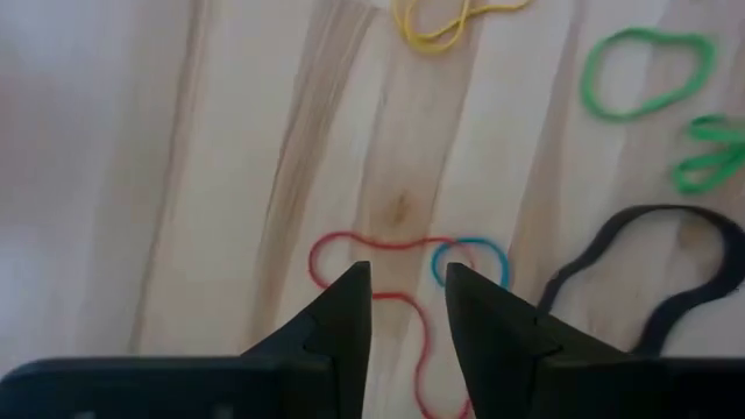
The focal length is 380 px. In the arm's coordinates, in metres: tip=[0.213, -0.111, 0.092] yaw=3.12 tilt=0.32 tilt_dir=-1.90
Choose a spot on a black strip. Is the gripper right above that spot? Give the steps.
Black strip: at (683, 302)
Where the gripper would land: (378, 241)
Error right in the picture ≈ 0.169 m
Error up in the picture ≈ -0.035 m
Picture right, in the arm's axes = (cos(yaw), sin(yaw)) = (cos(3.12), sin(3.12)) = (-1.000, 0.022)
Picture up, in the arm's axes = (-sin(yaw), cos(yaw)) = (-0.022, -1.000)
Move = error right * picture right + error up * picture up = 0.169 * (-1.000, 0.022) + (-0.035) * (-0.022, -1.000) = (-0.168, 0.039) m
New position = tip + move = (0.213, -0.111) + (-0.168, 0.039) = (0.045, -0.072) m
Length of the move = sqrt((-0.168)^2 + 0.039^2) = 0.172 m
Lined up (within 0.02 m)? 0.172 >= 0.02, so no
